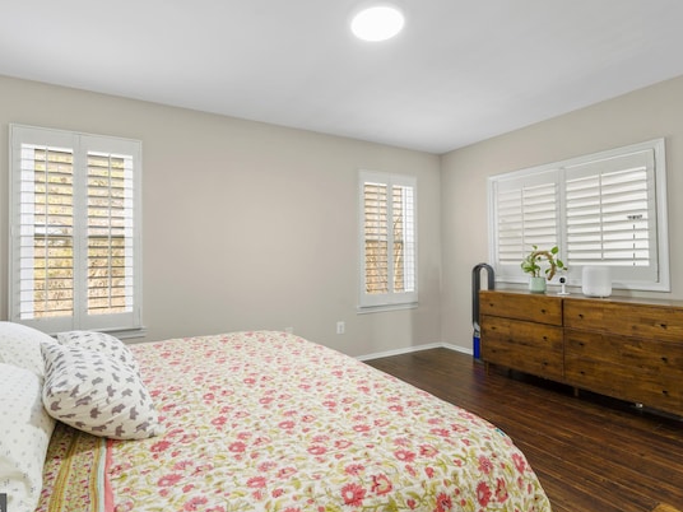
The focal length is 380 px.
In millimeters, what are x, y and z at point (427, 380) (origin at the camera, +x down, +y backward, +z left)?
(1201, -3735, -826)

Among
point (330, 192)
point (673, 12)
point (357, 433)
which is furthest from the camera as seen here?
point (330, 192)

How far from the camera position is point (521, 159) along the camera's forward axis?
414cm

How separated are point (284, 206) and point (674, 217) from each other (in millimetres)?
3299

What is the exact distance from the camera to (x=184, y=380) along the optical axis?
1781 mm

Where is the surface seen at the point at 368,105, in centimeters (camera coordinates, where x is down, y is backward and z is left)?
(-136, -341, -24)

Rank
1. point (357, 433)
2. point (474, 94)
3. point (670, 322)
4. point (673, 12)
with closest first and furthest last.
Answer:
point (357, 433) < point (673, 12) < point (670, 322) < point (474, 94)

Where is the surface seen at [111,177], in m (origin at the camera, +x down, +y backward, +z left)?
(-0.64, -3.03, 1.89)

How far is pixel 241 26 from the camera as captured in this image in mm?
2195

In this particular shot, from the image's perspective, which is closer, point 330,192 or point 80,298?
point 80,298

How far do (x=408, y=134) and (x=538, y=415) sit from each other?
9.74 ft

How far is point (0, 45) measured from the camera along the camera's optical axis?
230cm

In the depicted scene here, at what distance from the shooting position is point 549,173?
12.8 feet

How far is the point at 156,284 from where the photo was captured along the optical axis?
3216 millimetres

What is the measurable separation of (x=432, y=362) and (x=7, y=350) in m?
3.82

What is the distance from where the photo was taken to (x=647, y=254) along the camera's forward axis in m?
3.22

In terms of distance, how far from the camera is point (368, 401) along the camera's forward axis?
153 centimetres

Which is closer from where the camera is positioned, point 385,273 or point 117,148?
point 117,148

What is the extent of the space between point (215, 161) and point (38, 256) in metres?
1.60

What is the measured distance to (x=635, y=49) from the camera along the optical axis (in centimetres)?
257

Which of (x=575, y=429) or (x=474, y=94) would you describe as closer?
(x=575, y=429)

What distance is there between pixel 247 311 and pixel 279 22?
2.50m

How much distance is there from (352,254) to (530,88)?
2297 mm
